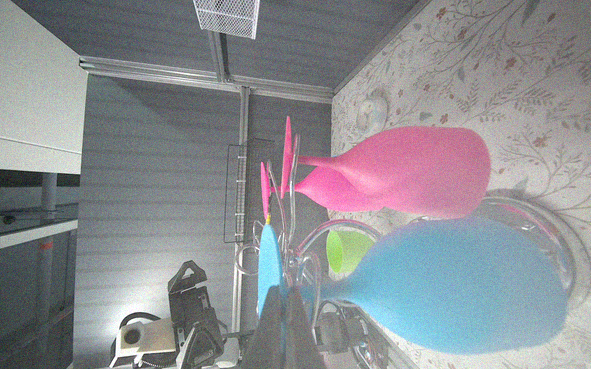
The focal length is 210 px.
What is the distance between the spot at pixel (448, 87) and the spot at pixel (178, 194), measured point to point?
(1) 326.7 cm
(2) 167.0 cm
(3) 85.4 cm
(3)
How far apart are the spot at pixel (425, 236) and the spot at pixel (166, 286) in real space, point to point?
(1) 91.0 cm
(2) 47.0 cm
(1)
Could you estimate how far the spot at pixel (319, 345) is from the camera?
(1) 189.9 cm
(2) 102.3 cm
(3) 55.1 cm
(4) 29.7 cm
(3)
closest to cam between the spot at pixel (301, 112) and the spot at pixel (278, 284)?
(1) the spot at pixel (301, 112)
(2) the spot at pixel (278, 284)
(2)
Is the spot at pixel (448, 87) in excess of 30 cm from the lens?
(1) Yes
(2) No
(1)
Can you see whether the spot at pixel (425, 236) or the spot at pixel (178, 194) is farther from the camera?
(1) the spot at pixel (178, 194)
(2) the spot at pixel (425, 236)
(1)
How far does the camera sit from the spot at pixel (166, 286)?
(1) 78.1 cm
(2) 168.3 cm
(1)
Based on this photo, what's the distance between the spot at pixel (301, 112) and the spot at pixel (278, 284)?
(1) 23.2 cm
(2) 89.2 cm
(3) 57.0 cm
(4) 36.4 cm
(2)
